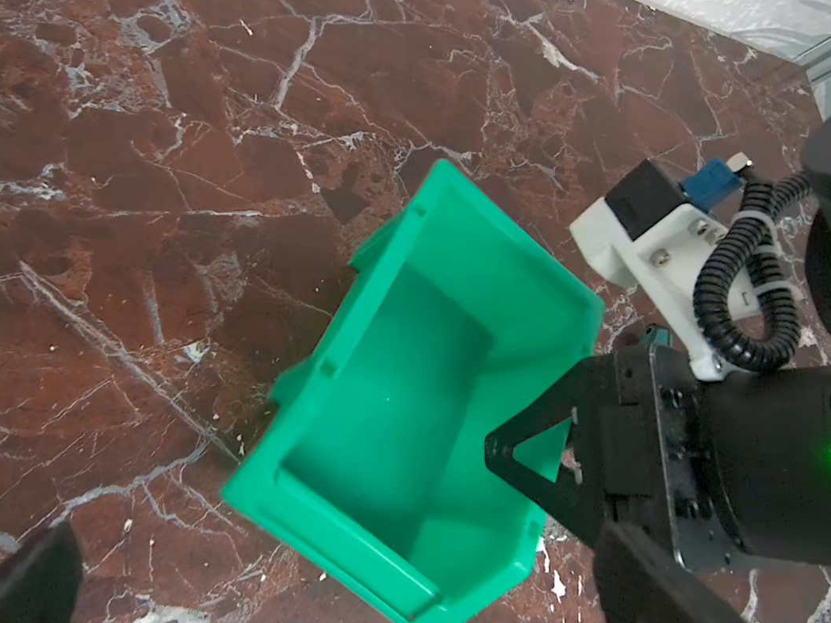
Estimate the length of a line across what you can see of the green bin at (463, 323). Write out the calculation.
Physical span: about 18.8 cm
Edge pixels: (327, 571), (554, 260)
Span in the image = sqrt((554 - 327)^2 + (571 - 260)^2) = 385 px
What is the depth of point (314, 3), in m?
0.383
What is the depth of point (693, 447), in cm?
18.0
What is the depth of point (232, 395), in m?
0.278
